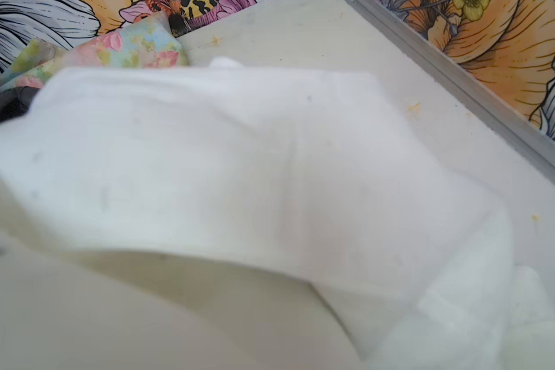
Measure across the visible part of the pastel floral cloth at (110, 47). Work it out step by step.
Physical size ≈ 24.1 cm
Opposite edges: (12, 63), (175, 38)
Size in pixels = sqrt((175 - 12)^2 + (63 - 38)^2) = 165 px
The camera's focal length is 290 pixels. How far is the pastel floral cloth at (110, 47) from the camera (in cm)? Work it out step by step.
Distance = focal length * physical size / size in pixels = 290 * 24.1 / 165 = 42.4 cm
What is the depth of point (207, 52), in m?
0.437
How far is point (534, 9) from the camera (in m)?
0.295
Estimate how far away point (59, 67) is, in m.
0.423
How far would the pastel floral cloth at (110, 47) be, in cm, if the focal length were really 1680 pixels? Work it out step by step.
Distance = focal length * physical size / size in pixels = 1680 * 24.1 / 165 = 245.4 cm
